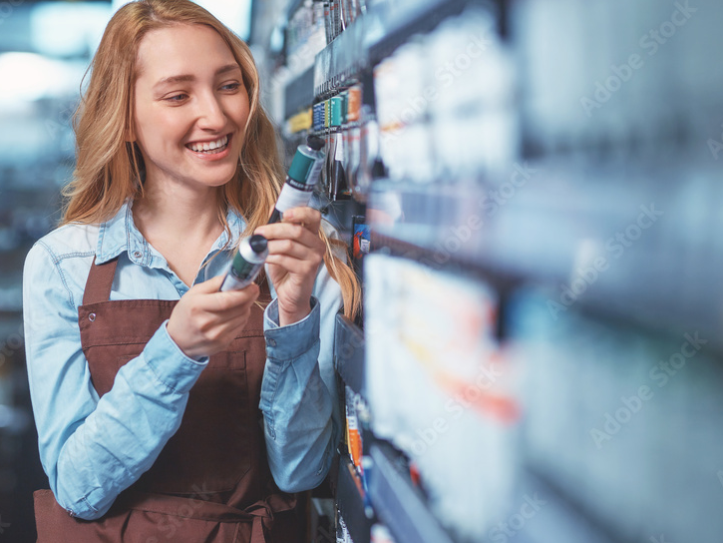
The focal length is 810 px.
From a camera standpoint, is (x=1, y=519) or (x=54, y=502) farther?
(x=1, y=519)

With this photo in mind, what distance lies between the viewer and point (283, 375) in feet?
4.63

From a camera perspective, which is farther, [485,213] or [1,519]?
[1,519]

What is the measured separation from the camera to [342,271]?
1442 millimetres

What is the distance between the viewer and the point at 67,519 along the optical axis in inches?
58.0

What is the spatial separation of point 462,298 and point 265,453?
88cm

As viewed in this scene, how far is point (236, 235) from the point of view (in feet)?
5.19

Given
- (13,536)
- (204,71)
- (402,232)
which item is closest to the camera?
(402,232)

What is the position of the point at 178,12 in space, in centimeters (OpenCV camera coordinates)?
(-34, -47, 147)

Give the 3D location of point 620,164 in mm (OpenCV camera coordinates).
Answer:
(191, -79, 593)

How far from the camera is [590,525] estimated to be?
0.60 m

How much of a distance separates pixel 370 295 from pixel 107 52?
0.69 m

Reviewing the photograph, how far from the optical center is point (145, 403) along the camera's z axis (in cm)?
130

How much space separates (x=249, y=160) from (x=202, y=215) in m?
0.14

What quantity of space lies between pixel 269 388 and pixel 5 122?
3850 millimetres

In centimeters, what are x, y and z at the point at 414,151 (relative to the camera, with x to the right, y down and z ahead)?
(6, -14, 95)

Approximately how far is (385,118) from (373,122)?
8cm

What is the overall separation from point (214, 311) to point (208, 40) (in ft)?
1.79

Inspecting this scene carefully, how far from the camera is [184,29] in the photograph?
1.44 metres

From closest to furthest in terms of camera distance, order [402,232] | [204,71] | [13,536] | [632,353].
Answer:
[632,353], [402,232], [204,71], [13,536]

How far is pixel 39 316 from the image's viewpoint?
1492 millimetres

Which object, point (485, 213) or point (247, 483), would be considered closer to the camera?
point (485, 213)

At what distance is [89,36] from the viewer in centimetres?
455
